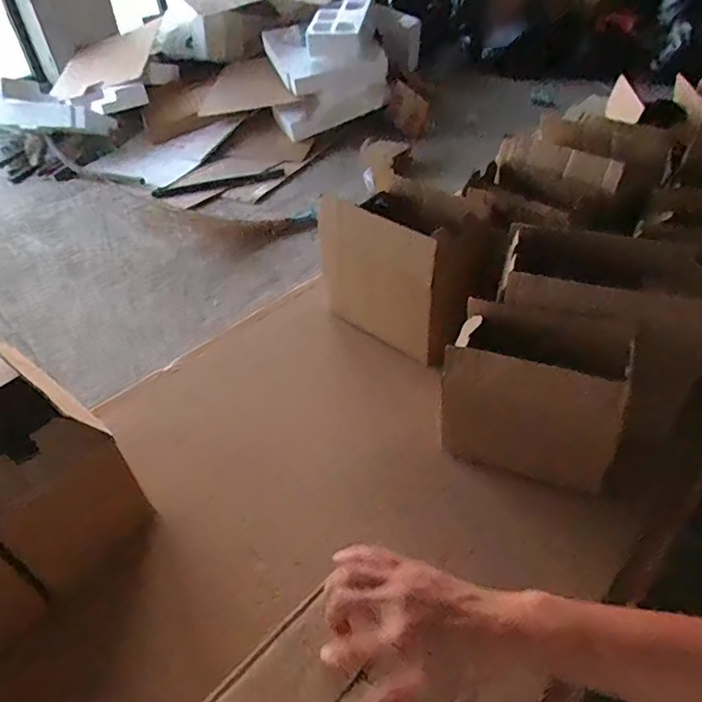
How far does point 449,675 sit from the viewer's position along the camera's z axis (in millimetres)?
345

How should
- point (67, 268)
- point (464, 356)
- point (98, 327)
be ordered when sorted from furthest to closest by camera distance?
point (67, 268)
point (98, 327)
point (464, 356)

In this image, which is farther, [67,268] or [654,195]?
[67,268]

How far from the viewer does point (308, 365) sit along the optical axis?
2.542ft

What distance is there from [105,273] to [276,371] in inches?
77.98

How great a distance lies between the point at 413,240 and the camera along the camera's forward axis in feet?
2.297

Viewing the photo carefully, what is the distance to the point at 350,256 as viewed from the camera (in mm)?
801

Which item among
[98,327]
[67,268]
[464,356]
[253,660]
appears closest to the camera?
[253,660]

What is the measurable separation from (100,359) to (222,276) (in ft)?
2.134

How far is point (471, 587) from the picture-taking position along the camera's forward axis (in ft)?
1.168

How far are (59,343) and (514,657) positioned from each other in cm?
226.7

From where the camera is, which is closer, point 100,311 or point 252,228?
point 100,311

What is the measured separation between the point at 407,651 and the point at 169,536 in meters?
0.411

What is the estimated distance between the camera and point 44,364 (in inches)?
83.20

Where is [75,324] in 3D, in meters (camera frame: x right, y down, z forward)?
(-1.175, -0.111, 2.229)

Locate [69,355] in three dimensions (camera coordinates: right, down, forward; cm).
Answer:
(-114.1, 1.9, 211.8)

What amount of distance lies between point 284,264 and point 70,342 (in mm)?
967

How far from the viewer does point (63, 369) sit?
207.0 centimetres

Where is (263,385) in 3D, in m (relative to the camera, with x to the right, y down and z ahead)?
(-0.128, 0.051, 0.764)

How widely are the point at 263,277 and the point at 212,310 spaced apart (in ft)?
0.962

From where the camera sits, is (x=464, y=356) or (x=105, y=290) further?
(x=105, y=290)

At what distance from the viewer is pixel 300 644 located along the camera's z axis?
0.388 metres

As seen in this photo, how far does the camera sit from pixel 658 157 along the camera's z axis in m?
0.863
